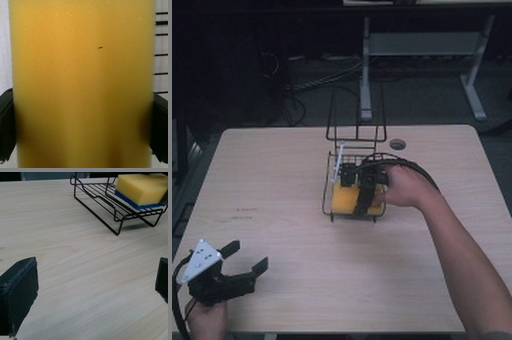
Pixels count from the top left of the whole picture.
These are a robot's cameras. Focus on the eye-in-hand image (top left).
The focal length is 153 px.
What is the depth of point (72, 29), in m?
0.06
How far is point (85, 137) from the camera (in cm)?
6.3
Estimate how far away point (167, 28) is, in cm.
16.9
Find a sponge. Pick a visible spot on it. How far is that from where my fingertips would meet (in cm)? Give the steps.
Where the fingertips would meet: pixel (74, 92), depth: about 11.2 cm
Sponge: pixel (82, 80), depth: about 6.0 cm
Ahead = object depth - fingertip depth = 6.0 - 11.2 = -5.2 cm
Right of the fingertips: about -0.1 cm
Down from the fingertips: about -0.8 cm
Total distance = sqrt(ahead^2 + right^2 + down^2) = sqrt((-5.2)^2 + (-0.1)^2 + (-0.8)^2) = 5.3 cm
